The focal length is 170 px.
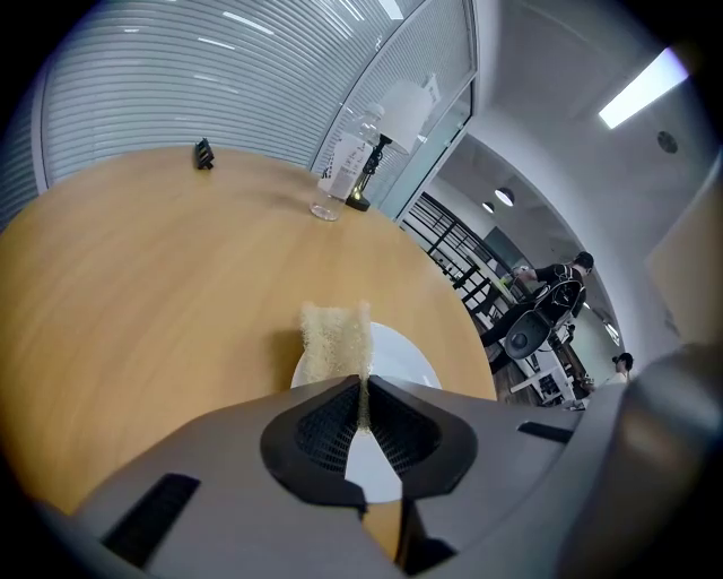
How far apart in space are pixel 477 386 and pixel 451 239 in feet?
9.83

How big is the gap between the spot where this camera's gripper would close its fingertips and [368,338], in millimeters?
24

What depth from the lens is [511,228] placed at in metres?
3.55

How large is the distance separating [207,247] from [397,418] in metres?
0.24

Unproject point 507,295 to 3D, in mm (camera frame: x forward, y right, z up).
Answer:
(1574, 1668, -52)

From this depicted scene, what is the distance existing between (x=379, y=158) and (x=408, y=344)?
54.0 cm

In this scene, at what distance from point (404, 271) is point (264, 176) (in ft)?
1.39

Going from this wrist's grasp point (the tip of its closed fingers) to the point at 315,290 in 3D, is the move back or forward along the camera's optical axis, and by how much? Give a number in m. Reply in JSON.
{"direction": "forward", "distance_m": 0.088}

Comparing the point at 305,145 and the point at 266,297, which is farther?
the point at 305,145

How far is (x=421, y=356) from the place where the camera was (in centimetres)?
19.7

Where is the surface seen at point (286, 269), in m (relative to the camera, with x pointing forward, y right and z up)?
(0.195, -0.089, 0.026)

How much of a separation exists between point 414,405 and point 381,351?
10.9 centimetres

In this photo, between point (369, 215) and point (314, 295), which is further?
point (369, 215)

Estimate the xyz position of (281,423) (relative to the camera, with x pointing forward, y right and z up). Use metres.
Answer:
(0.054, -0.031, -0.053)

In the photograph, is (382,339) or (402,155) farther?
(402,155)

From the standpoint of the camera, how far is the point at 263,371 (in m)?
0.11

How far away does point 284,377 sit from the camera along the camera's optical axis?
118 mm

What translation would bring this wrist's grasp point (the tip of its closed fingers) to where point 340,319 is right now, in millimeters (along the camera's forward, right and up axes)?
(26, -24, 30)

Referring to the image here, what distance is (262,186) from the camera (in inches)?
12.41

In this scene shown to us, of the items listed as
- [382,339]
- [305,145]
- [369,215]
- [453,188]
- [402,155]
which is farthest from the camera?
[453,188]

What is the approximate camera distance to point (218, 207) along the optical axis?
0.660 ft

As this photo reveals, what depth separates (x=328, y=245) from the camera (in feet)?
0.91

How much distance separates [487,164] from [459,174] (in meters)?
0.73

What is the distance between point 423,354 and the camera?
8.50 inches

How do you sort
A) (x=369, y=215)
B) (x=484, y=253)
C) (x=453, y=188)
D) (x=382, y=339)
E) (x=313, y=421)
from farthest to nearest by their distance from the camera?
1. (x=453, y=188)
2. (x=484, y=253)
3. (x=369, y=215)
4. (x=382, y=339)
5. (x=313, y=421)

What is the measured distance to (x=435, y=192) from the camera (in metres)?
3.80

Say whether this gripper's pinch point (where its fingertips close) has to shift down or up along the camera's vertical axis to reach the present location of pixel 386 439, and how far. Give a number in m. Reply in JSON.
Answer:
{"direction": "down", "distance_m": 0.035}
